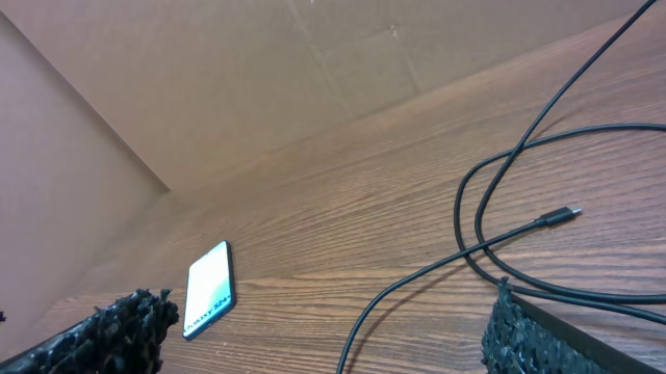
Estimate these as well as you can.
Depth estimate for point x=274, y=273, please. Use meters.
Maybe 0.415 m.
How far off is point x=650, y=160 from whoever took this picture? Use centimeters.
It's about 25.9 cm away.
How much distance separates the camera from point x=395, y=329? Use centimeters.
26.8 cm.
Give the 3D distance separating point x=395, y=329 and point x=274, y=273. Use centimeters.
About 19.1 cm apart.
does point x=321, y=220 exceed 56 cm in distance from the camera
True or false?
false
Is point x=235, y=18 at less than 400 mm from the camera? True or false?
false
